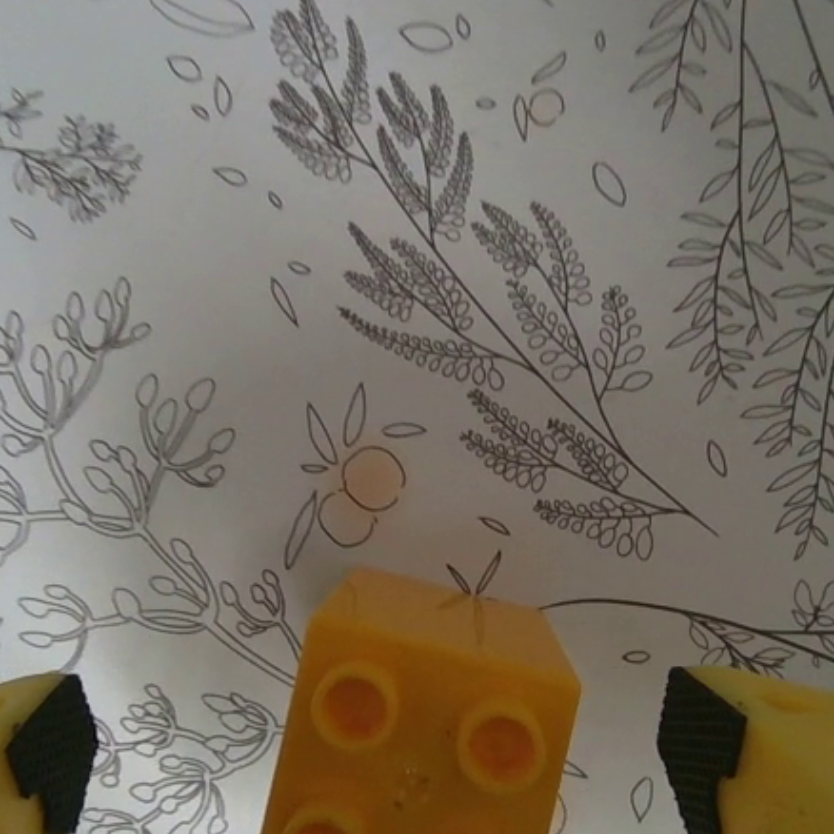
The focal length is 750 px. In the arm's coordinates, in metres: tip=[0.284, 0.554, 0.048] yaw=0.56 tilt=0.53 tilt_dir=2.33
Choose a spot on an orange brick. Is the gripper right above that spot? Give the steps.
Orange brick: at (412, 756)
Spot straight below the gripper: (378, 705)
Gap right in the picture ≈ 0.005 m
Gap up in the picture ≈ -0.004 m
Picture right, in the arm's axes = (cos(yaw), sin(yaw)) = (cos(0.56), sin(0.56)) = (0.847, 0.531)
Picture up, in the arm's axes = (-sin(yaw), cos(yaw)) = (-0.531, 0.847)
Move = gap right × picture right + gap up × picture up = 0.005 × (0.847, 0.531) + (-0.004) × (-0.531, 0.847) = (0.006, -0.001) m
New position = tip + move = (0.284, 0.554) + (0.006, -0.001) = (0.290, 0.553) m
Distance to move = √(0.006² + (-0.001)²) = 0.006 m
Lined up (within 0.02 m)? 0.006 < 0.02, so yes
